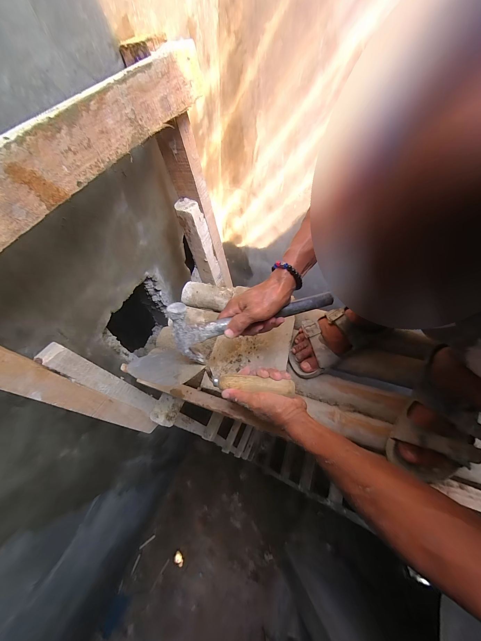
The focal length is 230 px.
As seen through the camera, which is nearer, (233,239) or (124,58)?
(124,58)

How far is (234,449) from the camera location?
5.203ft

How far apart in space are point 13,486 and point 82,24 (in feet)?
2.619

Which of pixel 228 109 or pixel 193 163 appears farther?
pixel 228 109

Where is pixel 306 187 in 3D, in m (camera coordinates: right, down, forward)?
(0.191, -0.389, 0.680)

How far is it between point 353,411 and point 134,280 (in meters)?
0.577

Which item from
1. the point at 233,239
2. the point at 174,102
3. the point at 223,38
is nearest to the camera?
the point at 174,102

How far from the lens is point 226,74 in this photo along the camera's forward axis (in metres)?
0.539

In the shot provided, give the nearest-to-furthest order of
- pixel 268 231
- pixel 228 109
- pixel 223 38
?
pixel 223 38, pixel 228 109, pixel 268 231

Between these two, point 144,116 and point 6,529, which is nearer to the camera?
point 144,116

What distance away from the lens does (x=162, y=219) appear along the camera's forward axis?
1.934 feet

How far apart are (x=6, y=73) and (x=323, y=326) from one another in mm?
568

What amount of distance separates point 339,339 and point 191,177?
0.432 m

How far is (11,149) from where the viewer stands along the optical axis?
0.659ft

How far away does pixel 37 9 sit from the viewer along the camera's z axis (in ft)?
0.806

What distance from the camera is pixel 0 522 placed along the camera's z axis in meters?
0.509

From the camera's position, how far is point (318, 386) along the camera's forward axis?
19.36 inches

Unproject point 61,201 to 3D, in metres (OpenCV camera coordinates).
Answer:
(-0.187, -0.125, 0.243)

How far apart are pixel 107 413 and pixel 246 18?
0.817 meters

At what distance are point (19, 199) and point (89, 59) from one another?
251 millimetres

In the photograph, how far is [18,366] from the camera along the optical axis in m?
0.282

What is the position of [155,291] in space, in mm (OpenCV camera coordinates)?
(-259, -88, 710)

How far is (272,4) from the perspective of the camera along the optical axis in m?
0.432
